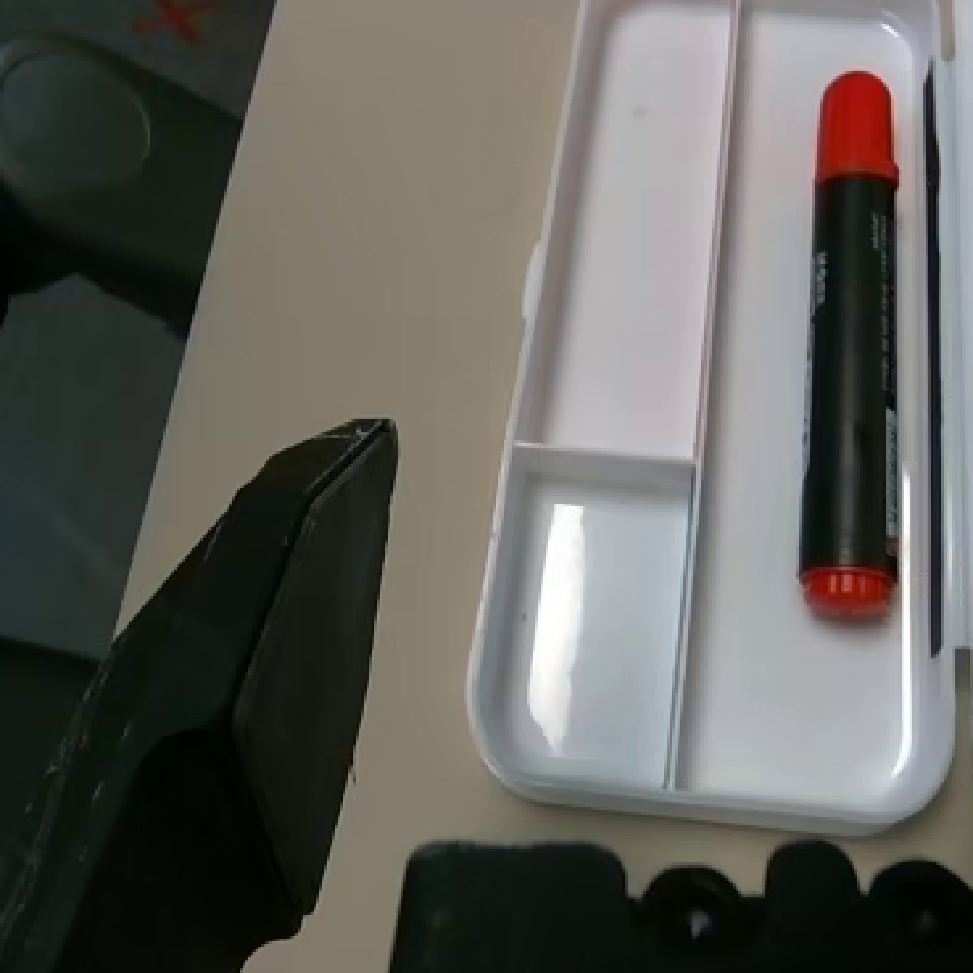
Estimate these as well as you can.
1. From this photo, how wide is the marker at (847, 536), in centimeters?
1.7 cm.
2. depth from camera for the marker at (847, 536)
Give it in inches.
7.5 in.
